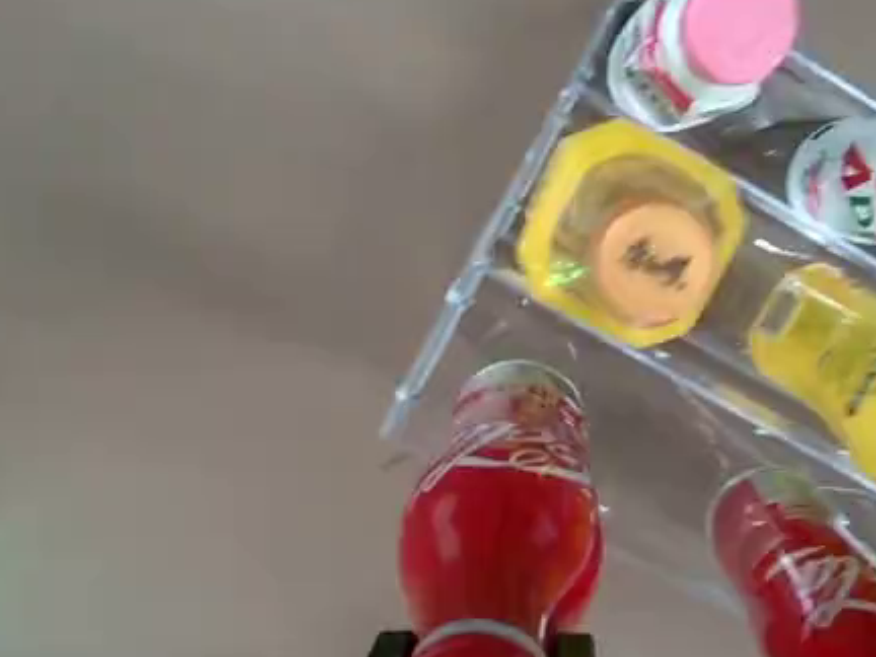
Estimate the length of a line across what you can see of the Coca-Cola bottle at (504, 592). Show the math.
True size ≈ 4.2 cm
Edges: (403, 590), (592, 594)
Size in pixels = √((592 - 403)² + (594 - 590)²) = 189 px
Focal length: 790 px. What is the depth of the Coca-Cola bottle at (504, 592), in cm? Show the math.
Distance from the camera = focal length · true size / size in pixels = 790 · 4.2 / 189 = 17.6 cm
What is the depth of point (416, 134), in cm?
47.4
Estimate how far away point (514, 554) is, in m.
0.16
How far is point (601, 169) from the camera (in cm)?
22.4
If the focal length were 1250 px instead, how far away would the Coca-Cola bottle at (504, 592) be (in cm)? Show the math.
Distance from the camera = focal length · true size / size in pixels = 1250 · 4.2 / 189 = 27.8 cm
